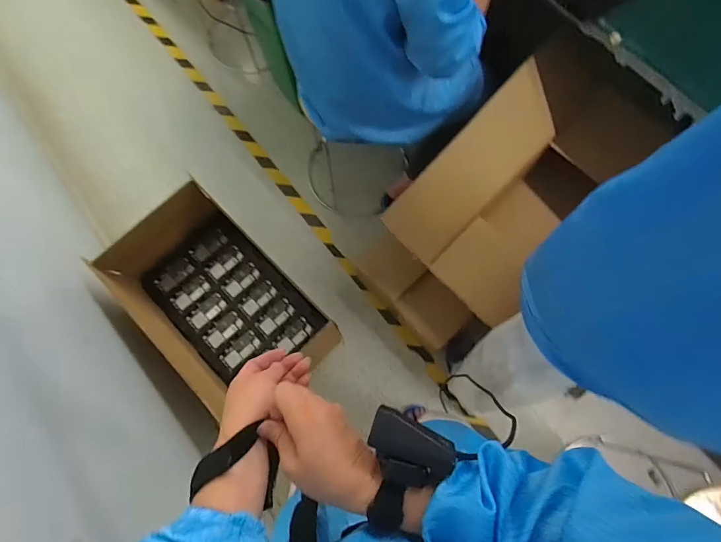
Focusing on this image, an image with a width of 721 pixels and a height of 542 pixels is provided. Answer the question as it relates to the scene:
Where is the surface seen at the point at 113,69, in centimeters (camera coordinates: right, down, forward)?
(-100.7, -82.1, 164.6)

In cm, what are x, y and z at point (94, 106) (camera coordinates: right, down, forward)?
(-102.8, -63.6, 155.6)

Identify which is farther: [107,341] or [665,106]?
[107,341]

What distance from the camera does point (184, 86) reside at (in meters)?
1.630

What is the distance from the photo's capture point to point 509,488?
0.297 metres

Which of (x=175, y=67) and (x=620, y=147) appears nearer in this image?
(x=620, y=147)

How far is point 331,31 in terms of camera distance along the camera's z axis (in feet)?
2.424

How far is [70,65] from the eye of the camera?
5.397 ft

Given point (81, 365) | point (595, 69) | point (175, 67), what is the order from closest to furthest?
1. point (81, 365)
2. point (595, 69)
3. point (175, 67)

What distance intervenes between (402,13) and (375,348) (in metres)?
0.969

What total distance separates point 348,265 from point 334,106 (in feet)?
1.900

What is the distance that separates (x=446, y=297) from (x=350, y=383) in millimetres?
517

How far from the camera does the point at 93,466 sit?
68.7 cm

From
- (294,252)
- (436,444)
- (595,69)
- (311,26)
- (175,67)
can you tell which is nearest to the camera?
(436,444)

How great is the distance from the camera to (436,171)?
3.067 ft

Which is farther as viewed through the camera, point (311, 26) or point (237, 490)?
point (311, 26)

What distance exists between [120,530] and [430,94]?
102.7 centimetres

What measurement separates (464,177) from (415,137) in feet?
0.653

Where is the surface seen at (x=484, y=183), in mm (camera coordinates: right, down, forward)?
(300, -212, 977)

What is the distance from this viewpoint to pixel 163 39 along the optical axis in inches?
69.48

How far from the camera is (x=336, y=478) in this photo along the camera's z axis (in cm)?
32.8

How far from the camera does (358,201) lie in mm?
1457

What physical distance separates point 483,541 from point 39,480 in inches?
24.62
